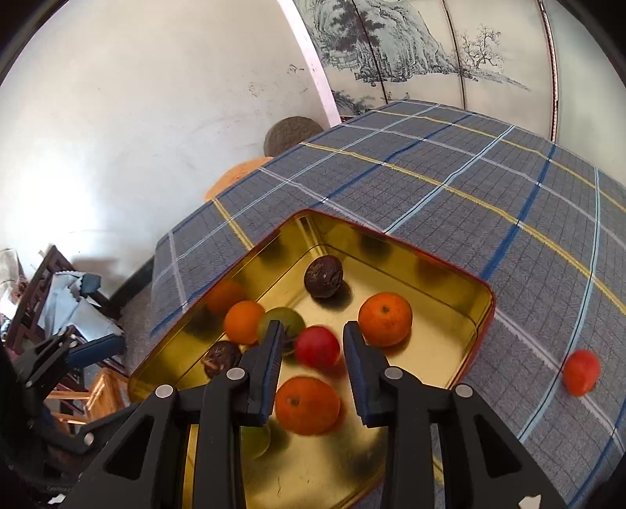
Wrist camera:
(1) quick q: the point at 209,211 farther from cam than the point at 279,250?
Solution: Yep.
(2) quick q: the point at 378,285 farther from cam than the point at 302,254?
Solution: Nope.
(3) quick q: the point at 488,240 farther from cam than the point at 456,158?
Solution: Nope.
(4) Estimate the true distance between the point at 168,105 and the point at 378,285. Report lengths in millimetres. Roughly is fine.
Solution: About 1592 millimeters.
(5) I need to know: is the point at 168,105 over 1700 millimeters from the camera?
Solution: Nope.
